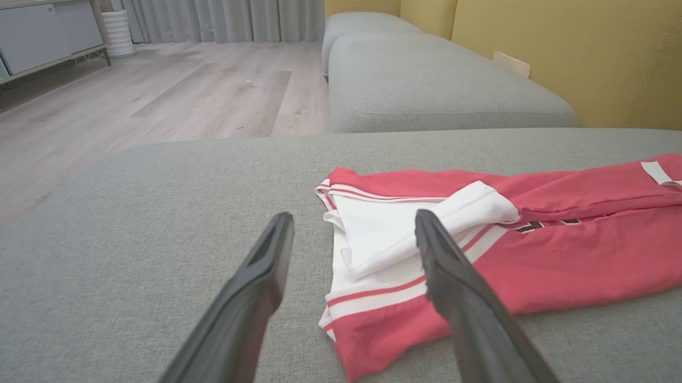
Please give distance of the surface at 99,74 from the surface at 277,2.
1915 mm

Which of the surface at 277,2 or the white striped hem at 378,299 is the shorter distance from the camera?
The white striped hem at 378,299

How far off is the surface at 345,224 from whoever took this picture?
251 mm

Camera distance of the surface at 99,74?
2311 mm

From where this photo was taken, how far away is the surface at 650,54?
568 mm

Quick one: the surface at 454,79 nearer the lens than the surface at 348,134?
No

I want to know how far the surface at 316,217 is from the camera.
289 mm

